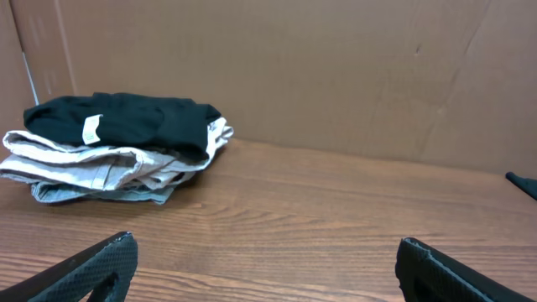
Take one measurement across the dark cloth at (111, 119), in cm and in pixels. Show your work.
Real size ~ 23.7 cm
Endpoints: (27, 109), (207, 131)
Size in pixels = sqrt((207 - 27)**2 + (131 - 109)**2) = 181 px
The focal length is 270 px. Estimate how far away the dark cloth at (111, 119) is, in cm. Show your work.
Distance from the camera = focal length * real size / size in pixels = 270 * 23.7 / 181 = 35.4 cm
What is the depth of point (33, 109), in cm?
35.5
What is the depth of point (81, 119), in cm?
34.5
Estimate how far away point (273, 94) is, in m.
0.589
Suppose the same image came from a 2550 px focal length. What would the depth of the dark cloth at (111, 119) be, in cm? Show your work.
Distance from the camera = focal length * real size / size in pixels = 2550 * 23.7 / 181 = 333.9 cm
